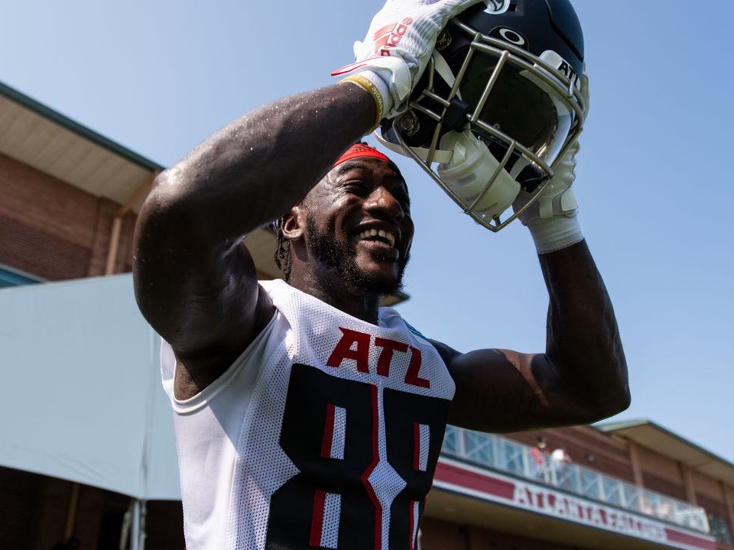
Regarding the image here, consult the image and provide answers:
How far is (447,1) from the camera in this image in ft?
5.80

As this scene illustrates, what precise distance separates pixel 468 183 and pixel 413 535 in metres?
0.85

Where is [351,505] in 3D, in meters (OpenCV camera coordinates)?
(-0.03, 0.50, 1.58)

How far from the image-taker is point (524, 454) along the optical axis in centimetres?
1651

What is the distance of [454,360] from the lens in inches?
89.0

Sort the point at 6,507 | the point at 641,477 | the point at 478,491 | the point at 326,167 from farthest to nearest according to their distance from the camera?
1. the point at 641,477
2. the point at 478,491
3. the point at 6,507
4. the point at 326,167

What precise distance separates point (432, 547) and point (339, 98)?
56.2 ft

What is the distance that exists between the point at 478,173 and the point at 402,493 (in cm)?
78

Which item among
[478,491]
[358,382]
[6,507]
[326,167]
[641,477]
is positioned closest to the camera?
[326,167]

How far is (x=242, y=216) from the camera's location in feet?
4.25

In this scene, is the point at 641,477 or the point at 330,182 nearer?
the point at 330,182

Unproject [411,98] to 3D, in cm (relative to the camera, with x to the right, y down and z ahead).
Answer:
(11, -43, 176)

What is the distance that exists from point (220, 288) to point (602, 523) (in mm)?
19344

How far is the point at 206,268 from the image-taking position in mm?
1327

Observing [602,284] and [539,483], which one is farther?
[539,483]

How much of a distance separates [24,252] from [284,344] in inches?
481

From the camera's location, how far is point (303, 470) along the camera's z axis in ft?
5.11

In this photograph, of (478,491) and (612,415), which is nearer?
(612,415)

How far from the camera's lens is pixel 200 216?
4.10 feet

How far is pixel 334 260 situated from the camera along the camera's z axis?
1.95 m

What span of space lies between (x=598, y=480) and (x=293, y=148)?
19.8 m

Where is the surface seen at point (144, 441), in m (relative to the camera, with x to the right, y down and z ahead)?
(-2.40, 1.79, 7.74)

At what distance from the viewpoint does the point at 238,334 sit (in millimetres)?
1575
